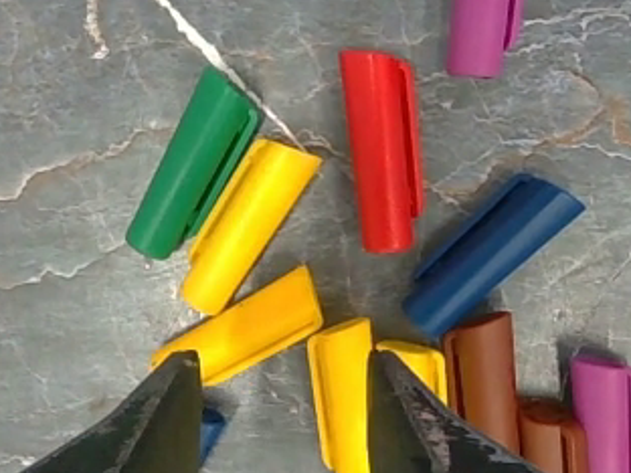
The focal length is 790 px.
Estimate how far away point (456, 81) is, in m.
0.17
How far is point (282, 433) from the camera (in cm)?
18.5
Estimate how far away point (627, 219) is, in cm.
16.7
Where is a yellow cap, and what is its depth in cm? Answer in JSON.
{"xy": [274, 172], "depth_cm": 16.3}
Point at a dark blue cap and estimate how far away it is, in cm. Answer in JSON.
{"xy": [530, 209], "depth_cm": 15.9}
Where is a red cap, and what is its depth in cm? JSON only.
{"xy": [377, 81], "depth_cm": 15.6}
